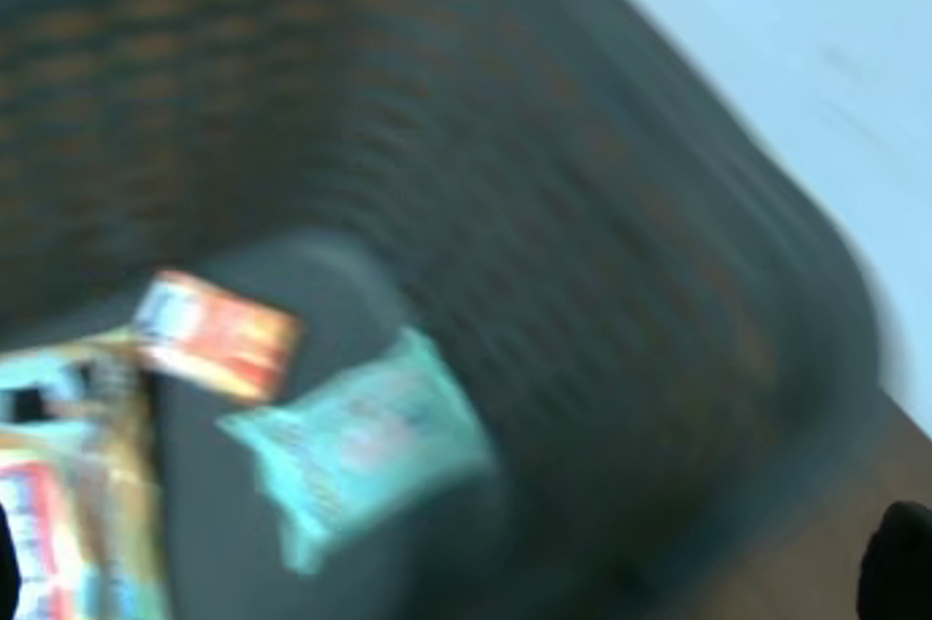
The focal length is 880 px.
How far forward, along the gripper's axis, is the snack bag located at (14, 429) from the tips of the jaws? Something like 24.8 cm.
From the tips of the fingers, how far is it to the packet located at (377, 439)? The gap is 38.1 cm.
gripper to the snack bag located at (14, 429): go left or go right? Left, as far as I can tell.
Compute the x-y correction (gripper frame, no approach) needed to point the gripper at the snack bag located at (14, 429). Shift 19.1 cm left and 18.0 cm down.
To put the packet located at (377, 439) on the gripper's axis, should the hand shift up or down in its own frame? It's down.
